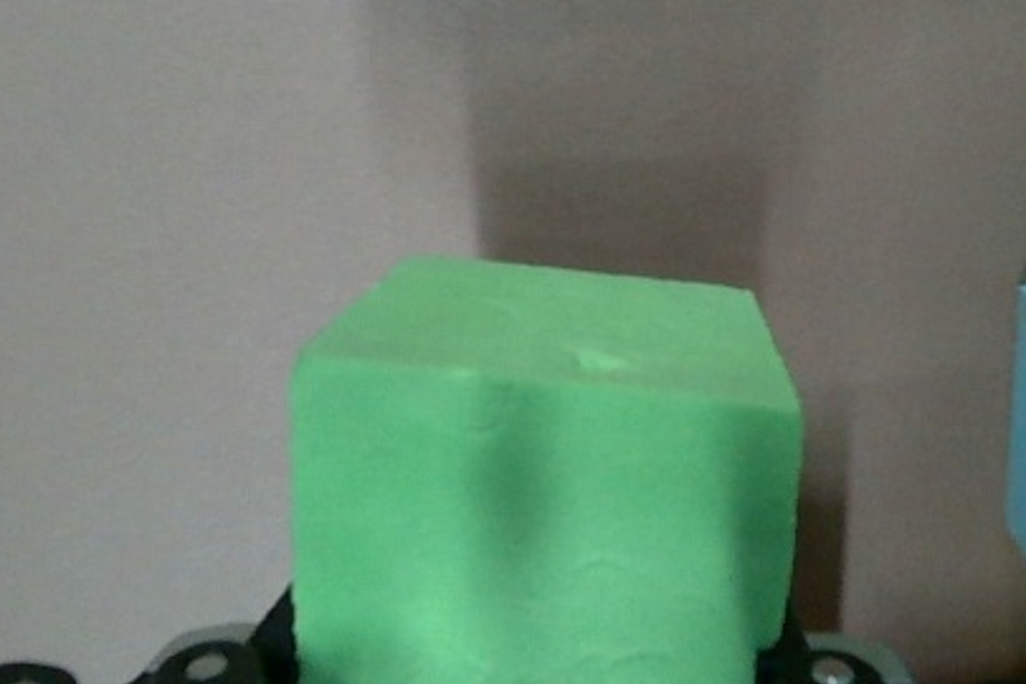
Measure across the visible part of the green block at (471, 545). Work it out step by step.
Actual span ≈ 5.9 cm
Endpoints: (295, 545), (791, 545)
Span in the image = 791 - 295 = 496 px
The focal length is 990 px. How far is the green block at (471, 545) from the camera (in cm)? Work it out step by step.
Distance = focal length * actual span / span in the image = 990 * 5.9 / 496 = 11.8 cm
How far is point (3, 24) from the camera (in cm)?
19.8
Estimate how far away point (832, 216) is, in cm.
21.3
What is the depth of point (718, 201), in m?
0.212
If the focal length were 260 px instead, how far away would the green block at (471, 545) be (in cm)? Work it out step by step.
Distance = focal length * actual span / span in the image = 260 * 5.9 / 496 = 3.1 cm
